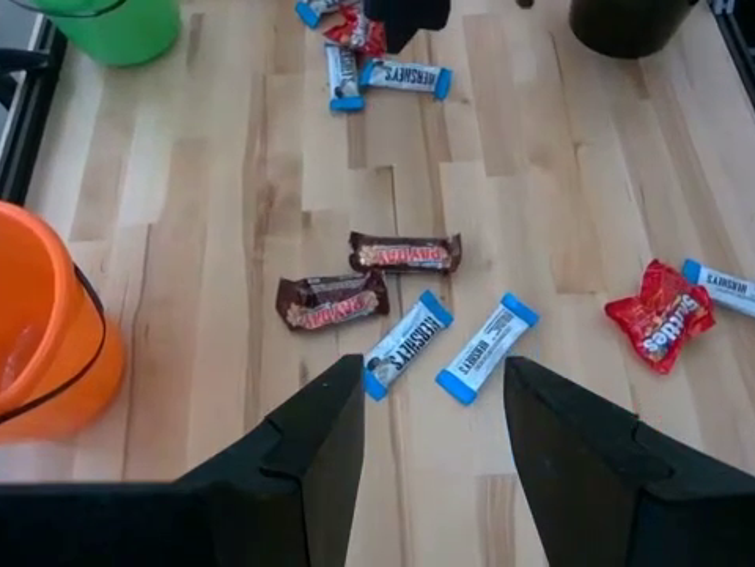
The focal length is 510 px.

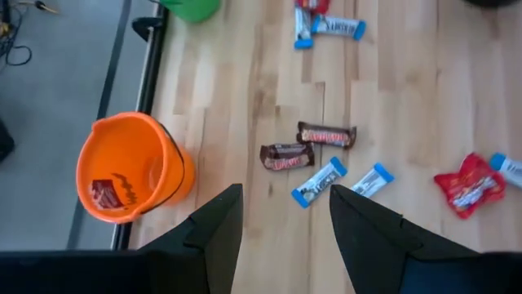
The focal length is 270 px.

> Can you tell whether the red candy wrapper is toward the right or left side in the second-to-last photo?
right
